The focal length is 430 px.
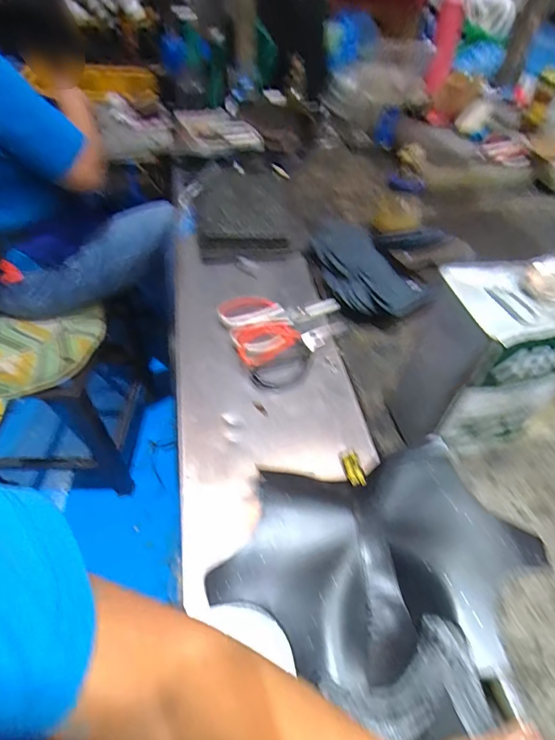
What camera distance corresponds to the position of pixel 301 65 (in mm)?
1153

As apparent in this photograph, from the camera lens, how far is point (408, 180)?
2.607 feet

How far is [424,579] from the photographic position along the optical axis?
16.45 inches

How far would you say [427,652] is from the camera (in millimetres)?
368

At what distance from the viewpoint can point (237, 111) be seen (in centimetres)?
119.0

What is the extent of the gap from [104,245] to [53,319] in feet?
0.74

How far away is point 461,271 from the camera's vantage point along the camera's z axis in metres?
0.44

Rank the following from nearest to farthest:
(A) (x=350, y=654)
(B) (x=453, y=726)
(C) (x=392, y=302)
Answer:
(B) (x=453, y=726) → (A) (x=350, y=654) → (C) (x=392, y=302)

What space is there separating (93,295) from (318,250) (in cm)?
55.9

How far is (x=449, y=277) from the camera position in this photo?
1.420 ft

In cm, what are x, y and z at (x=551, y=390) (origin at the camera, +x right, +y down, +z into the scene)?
(30.1, 2.2, 46.9)

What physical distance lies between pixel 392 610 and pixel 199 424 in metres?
0.31

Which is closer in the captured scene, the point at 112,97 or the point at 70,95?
the point at 70,95

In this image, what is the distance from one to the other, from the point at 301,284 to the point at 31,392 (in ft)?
2.03

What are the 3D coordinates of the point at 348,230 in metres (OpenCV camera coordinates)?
(0.133, -0.262, 0.801)

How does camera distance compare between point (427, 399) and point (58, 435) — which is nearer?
point (427, 399)

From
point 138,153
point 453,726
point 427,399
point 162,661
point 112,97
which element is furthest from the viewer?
point 112,97

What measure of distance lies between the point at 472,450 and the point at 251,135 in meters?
0.96

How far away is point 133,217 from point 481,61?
1.20 m

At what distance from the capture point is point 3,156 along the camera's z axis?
0.77 metres

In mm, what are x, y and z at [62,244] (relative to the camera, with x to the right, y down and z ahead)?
(-466, -272, 924)

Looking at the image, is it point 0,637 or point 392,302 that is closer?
point 0,637

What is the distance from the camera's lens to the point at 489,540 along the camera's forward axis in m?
0.44
